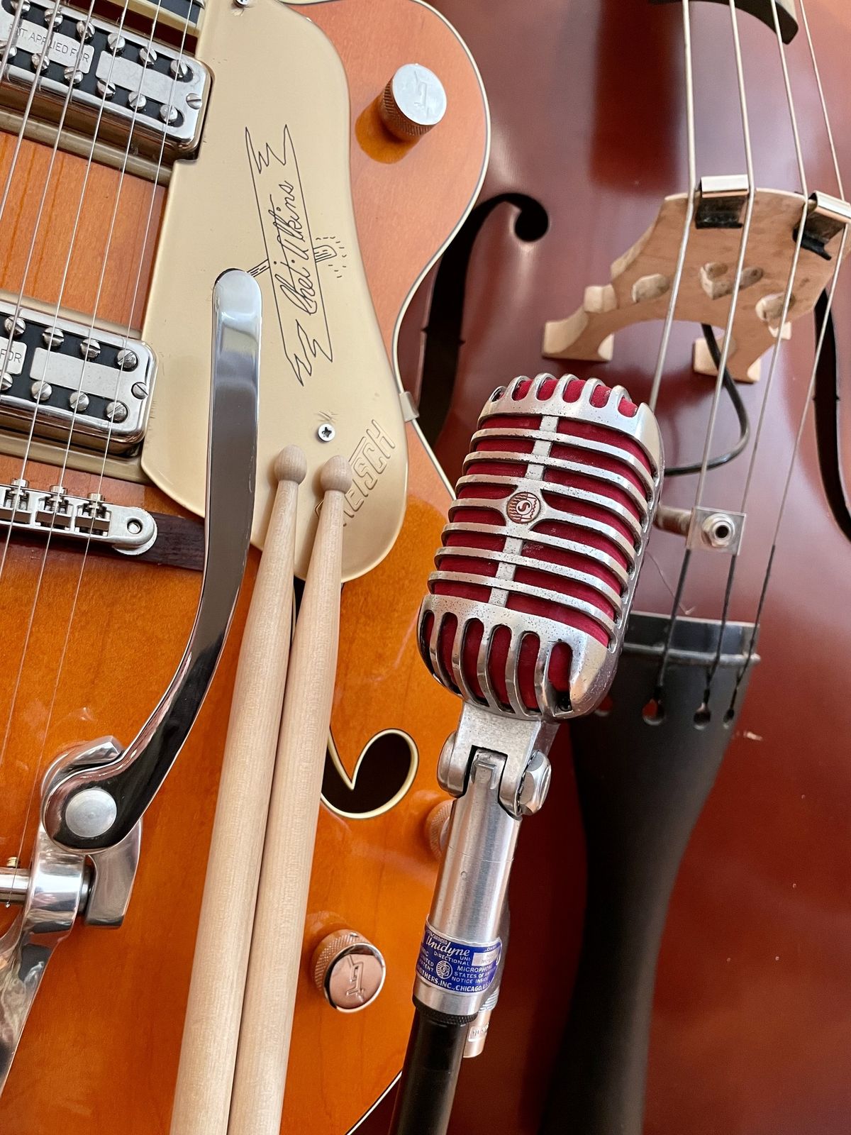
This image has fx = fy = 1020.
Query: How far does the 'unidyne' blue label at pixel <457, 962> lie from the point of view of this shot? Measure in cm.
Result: 29.8 centimeters.
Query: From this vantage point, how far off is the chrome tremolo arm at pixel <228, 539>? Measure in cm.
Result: 33.9 centimeters.
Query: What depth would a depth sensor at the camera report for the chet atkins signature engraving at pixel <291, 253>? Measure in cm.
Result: 40.0 centimeters.
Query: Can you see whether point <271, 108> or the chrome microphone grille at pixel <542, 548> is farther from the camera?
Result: Point <271, 108>.
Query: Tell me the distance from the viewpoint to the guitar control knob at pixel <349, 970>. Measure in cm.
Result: 35.8 centimeters.
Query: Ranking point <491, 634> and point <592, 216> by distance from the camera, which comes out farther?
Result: Point <592, 216>.
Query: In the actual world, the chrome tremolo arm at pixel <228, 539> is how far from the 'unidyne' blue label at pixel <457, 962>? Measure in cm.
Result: 15.1 centimeters.
